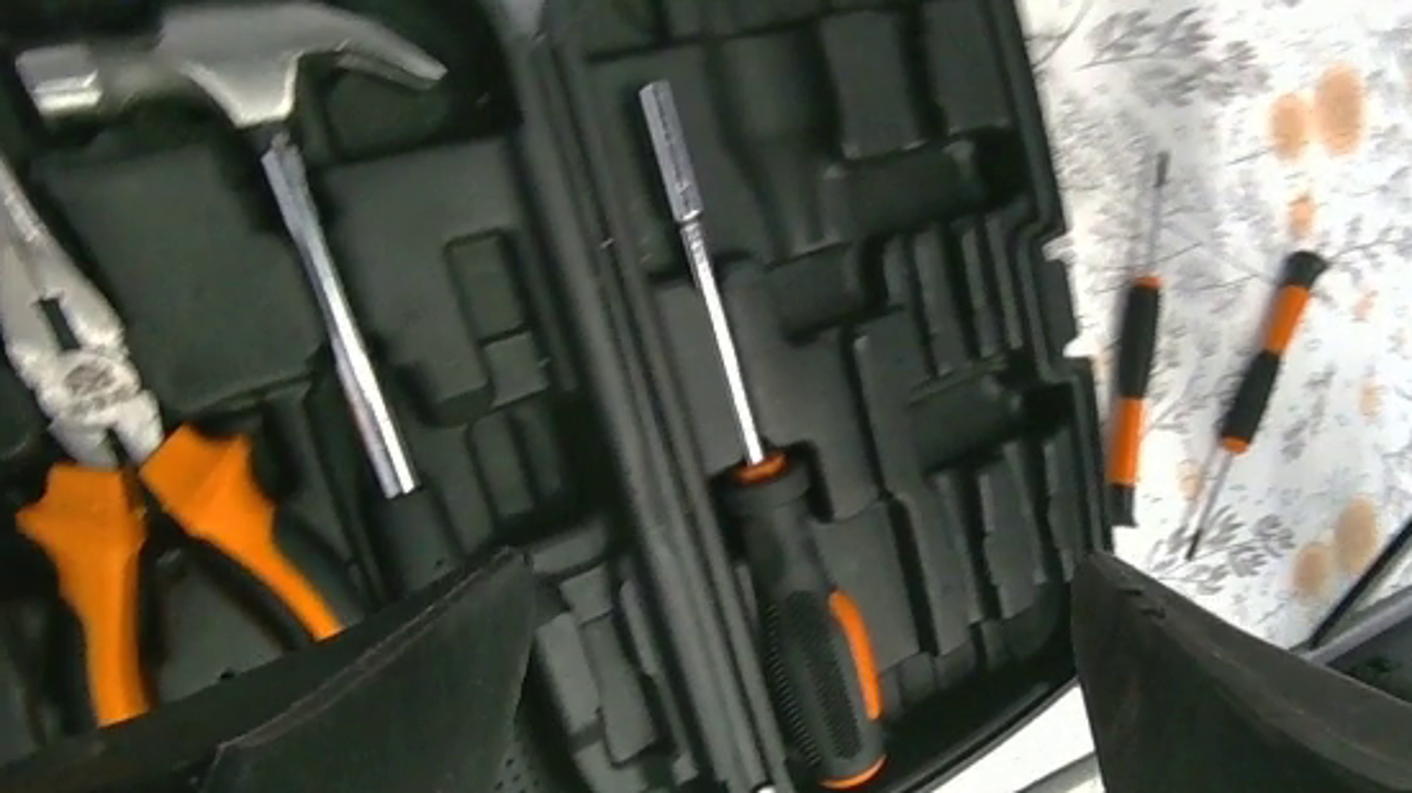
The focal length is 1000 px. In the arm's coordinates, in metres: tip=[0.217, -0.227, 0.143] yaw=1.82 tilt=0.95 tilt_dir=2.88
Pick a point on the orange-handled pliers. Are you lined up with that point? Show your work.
Orange-handled pliers: at (60, 327)
Spot straight below the gripper: (530, 483)
Offset right in the image: about -0.093 m
Offset up in the image: about 0.037 m
Image right, in the arm's axes = (cos(yaw), sin(yaw)) = (cos(1.82), sin(1.82)) = (-0.247, 0.969)
Image up, in the arm's axes = (-sin(yaw), cos(yaw)) = (-0.969, -0.247)
Move = offset right * image right + offset up * image up = -0.093 * (-0.247, 0.969) + 0.037 * (-0.969, -0.247) = (-0.013, -0.099) m
Goal = tip + move = (0.217, -0.227) + (-0.013, -0.099) = (0.204, -0.326) m
Length of the move = sqrt((-0.013)^2 + (-0.099)^2) = 0.100 m
Lined up (within 0.02 m)? 0.100 >= 0.02, so no
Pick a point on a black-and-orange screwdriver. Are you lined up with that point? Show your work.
Black-and-orange screwdriver: at (1305, 265)
Spot straight below the gripper: (530, 483)
Offset right in the image: about 0.337 m
Offset up in the image: about 0.073 m
Image right, in the arm's axes = (cos(yaw), sin(yaw)) = (cos(1.82), sin(1.82)) = (-0.247, 0.969)
Image up, in the arm's axes = (-sin(yaw), cos(yaw)) = (-0.969, -0.247)
Move = offset right * image right + offset up * image up = 0.337 * (-0.247, 0.969) + 0.073 * (-0.969, -0.247) = (-0.154, 0.309) m
Goal = tip + move = (0.217, -0.227) + (-0.154, 0.309) = (0.063, 0.082) m
Length of the move = sqrt((-0.154)^2 + 0.309^2) = 0.345 m
Lined up (within 0.02 m)? 0.345 >= 0.02, so no
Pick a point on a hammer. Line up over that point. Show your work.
Hammer: at (237, 52)
Spot straight below the gripper: (530, 483)
Offset right in the image: about -0.062 m
Offset up in the image: about 0.092 m
Image right, in the arm's axes = (cos(yaw), sin(yaw)) = (cos(1.82), sin(1.82)) = (-0.247, 0.969)
Image up, in the arm's axes = (-sin(yaw), cos(yaw)) = (-0.969, -0.247)
Move = offset right * image right + offset up * image up = -0.062 * (-0.247, 0.969) + 0.092 * (-0.969, -0.247) = (-0.074, -0.083) m
Goal = tip + move = (0.217, -0.227) + (-0.074, -0.083) = (0.143, -0.310) m
Length of the move = sqrt((-0.074)^2 + (-0.083)^2) = 0.111 m
Lined up already (within 0.02 m)? 0.111 >= 0.02, so no
